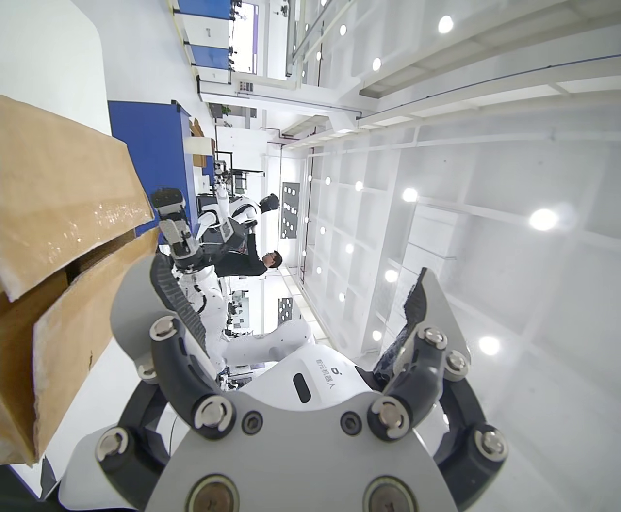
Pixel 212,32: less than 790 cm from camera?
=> Yes.
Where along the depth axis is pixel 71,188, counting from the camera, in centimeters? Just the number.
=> 21.6
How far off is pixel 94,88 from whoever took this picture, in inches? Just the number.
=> 20.5
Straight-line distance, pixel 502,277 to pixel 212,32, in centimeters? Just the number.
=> 740.0
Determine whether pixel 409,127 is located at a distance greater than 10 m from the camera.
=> No.
